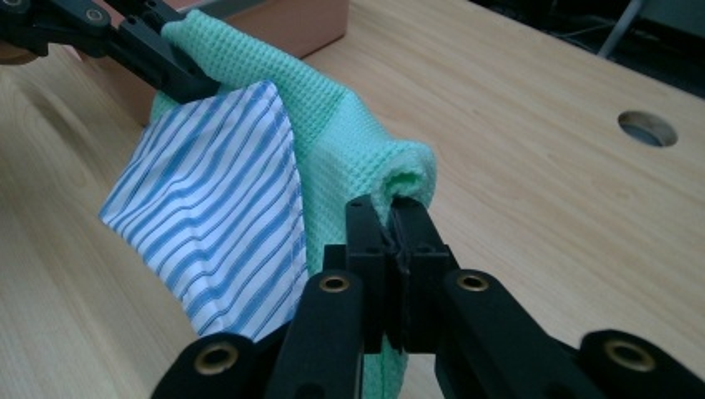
1. What is the distance between the camera and the green cloth seen at x=403, y=178? Answer in a sentence.
The range from the camera to the green cloth seen at x=403, y=178 is 0.113 meters.
2. What is the distance between the camera and the spot at pixel x=660, y=67? Answer in a sentence.
The range from the camera to the spot at pixel x=660, y=67 is 1.549 meters.
3. What is the distance between the camera and the spot at pixel x=682, y=47? Answer in a sentence.
The range from the camera to the spot at pixel x=682, y=47 is 1.556 meters.
4. What is the distance between the camera and the spot at pixel x=650, y=256? Answer in a sentence.
The range from the camera to the spot at pixel x=650, y=256 is 0.249 meters.
5. What is the distance between the camera and the spot at pixel x=692, y=263? Answer in a sentence.
The range from the camera to the spot at pixel x=692, y=263 is 0.247 meters.
6. What is the distance between the camera and the spot at pixel x=404, y=210? Answer in a sentence.
The range from the camera to the spot at pixel x=404, y=210 is 0.097 meters.
7. In this picture, how far from the camera is the spot at pixel x=69, y=208? Answer in a sentence.
The spot at pixel x=69, y=208 appears at a camera distance of 0.257 meters.
8. How far is the spot at pixel x=310, y=77 from me, looking through this camera? Answer in a sentence.
From where the picture was taken, the spot at pixel x=310, y=77 is about 0.140 meters away.
